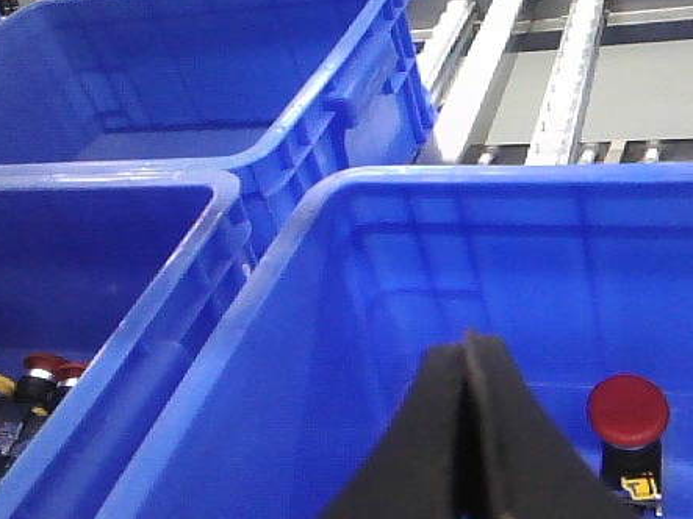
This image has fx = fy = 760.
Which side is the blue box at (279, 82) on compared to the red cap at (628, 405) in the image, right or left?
left
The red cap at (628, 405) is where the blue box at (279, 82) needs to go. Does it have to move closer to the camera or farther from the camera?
closer
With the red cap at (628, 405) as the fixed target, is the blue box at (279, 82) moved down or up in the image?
down
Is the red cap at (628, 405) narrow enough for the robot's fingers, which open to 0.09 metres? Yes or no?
yes
